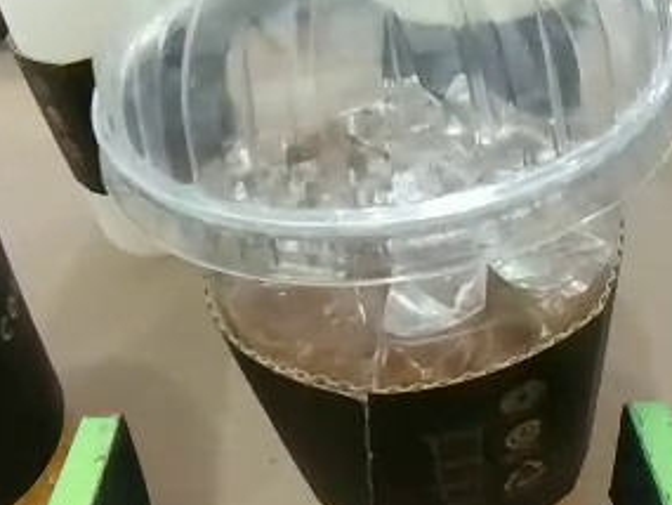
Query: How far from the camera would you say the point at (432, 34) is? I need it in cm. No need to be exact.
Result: 9 cm.
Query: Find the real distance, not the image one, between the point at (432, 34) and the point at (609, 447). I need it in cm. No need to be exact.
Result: It comes to 17 cm.
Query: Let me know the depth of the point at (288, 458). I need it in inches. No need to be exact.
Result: Looks like 10 in.
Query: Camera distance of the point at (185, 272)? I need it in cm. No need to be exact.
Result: Estimated at 32 cm.
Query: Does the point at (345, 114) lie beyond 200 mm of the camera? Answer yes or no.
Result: No.
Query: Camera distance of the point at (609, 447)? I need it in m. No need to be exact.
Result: It's 0.23 m away.
